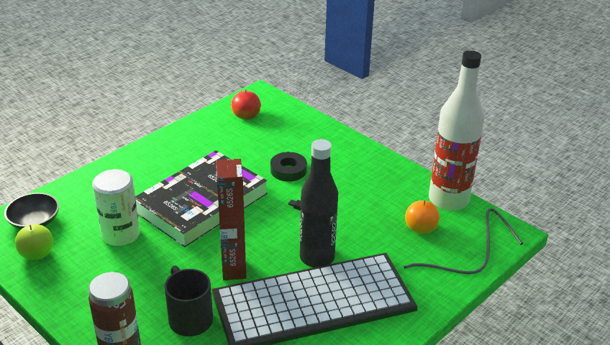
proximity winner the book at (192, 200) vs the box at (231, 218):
The box
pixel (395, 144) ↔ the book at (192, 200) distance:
1.44 m
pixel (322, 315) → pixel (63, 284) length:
0.43 m
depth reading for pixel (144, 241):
1.40 m
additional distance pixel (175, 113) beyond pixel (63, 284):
1.60 m
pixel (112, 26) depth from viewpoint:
3.44 m
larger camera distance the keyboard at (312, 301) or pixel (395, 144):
Pixel (395, 144)
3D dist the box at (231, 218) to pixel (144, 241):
0.23 m
